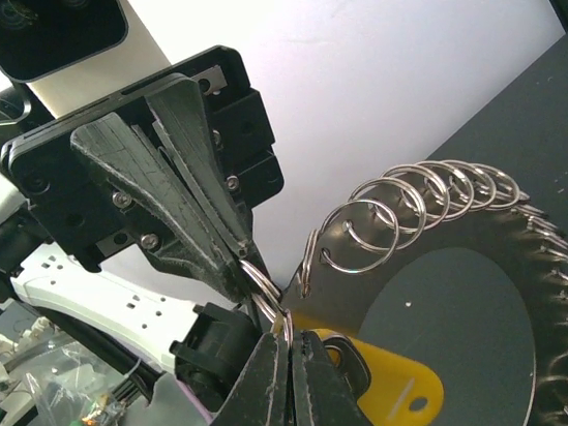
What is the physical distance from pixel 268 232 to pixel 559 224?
0.455 metres

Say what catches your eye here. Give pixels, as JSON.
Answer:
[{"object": "keyring", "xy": [265, 288]}]

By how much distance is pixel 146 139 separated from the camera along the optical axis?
0.127 m

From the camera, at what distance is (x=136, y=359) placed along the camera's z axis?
742mm

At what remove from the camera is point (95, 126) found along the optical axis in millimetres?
132

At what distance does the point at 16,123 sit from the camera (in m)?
0.225

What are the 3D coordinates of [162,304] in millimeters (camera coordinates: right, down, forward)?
(-125, 94, 415)

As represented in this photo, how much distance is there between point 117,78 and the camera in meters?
0.157

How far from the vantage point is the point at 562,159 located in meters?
0.458

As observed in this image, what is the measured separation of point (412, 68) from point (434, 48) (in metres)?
0.051

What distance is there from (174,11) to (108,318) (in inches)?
18.41

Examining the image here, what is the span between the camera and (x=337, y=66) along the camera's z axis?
68.2 cm

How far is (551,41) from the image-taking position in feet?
2.408

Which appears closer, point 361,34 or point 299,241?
point 361,34

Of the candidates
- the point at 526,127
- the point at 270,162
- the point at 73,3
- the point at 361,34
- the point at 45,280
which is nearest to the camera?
the point at 73,3

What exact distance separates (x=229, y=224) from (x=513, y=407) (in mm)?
302

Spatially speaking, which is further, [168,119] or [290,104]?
[290,104]

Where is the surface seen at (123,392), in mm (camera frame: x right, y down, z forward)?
(-310, 347, 774)
